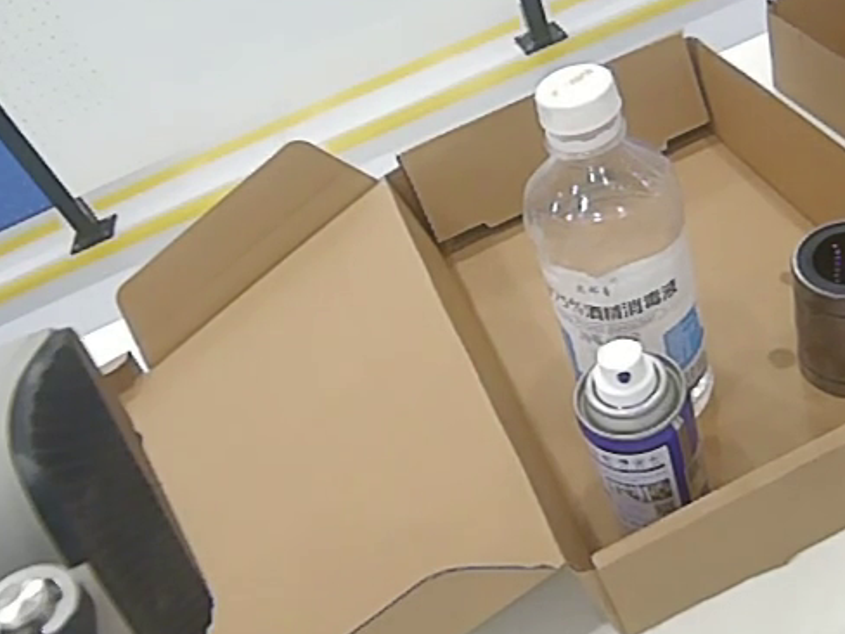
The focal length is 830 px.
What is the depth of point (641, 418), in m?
0.303
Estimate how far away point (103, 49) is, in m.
2.219
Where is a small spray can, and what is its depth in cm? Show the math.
Location: (638, 411)
Endpoints: (592, 447), (694, 408)
Apparent span = √((694 − 592)² + (447 − 408)²) = 109 px
Actual span ≈ 4.1 cm
Distance = focal length × actual span / apparent span = 830 × 4.1 / 109 = 31.2 cm
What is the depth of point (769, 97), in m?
0.472
